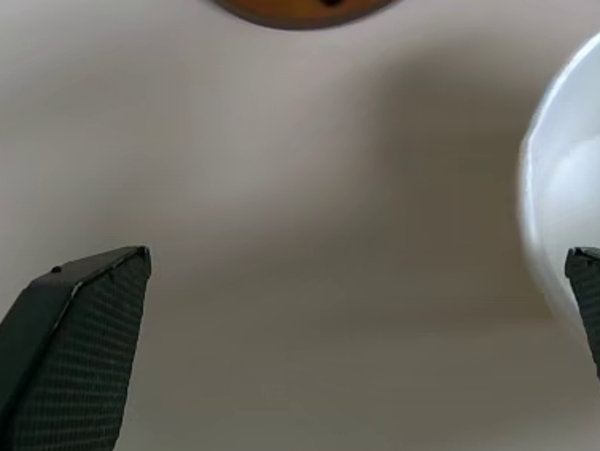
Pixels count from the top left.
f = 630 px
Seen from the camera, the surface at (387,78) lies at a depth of 20.1 centimetres.
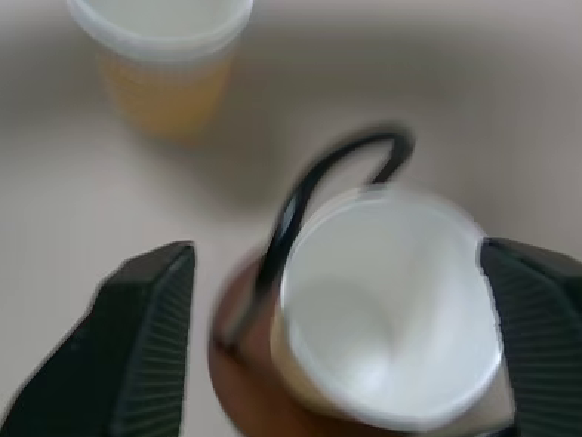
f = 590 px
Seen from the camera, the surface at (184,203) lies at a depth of 28.2 centimetres.
